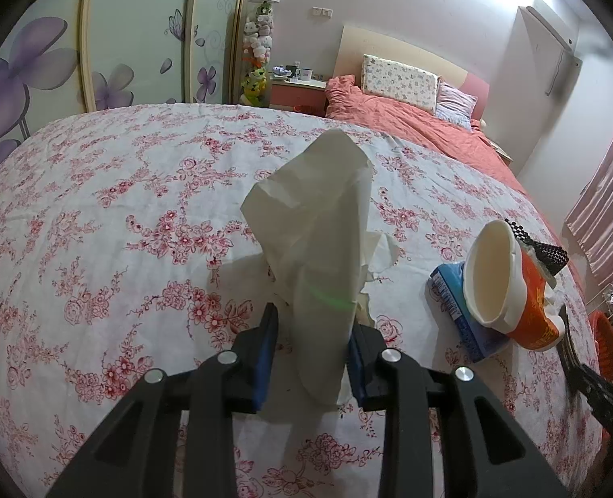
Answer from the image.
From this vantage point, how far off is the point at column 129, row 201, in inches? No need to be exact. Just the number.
6
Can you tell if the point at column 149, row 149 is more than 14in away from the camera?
no
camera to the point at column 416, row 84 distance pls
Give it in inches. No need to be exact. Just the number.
59
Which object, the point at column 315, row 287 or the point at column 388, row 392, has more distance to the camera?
point at column 315, row 287
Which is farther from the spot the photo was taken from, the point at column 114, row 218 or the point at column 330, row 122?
point at column 330, row 122
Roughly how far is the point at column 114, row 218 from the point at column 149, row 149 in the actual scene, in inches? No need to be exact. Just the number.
4
